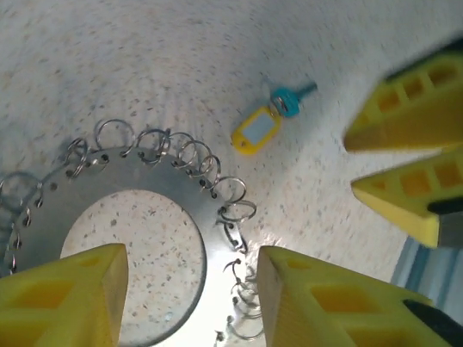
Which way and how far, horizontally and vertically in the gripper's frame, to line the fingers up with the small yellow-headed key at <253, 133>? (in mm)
right 45, then down 36
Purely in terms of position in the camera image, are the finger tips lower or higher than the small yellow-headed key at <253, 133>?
lower
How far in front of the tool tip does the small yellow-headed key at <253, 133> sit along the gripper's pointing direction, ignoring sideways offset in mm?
157
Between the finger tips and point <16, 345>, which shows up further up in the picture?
the finger tips
